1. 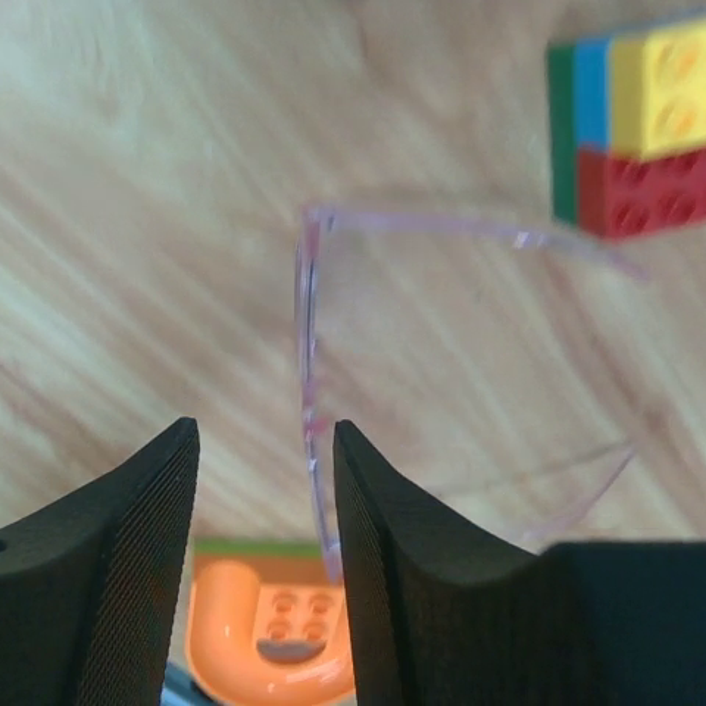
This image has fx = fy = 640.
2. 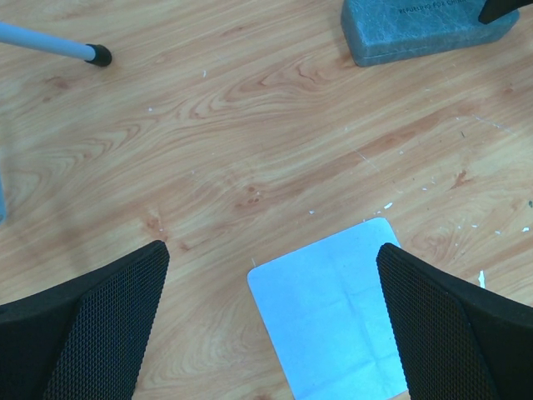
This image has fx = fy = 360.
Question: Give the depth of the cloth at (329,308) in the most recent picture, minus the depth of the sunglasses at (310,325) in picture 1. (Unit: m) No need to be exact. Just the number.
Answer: 0.05

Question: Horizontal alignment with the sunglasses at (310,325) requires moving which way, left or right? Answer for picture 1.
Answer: right

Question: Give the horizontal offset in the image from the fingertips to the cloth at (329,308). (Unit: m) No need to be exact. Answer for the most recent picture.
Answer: right by 0.05

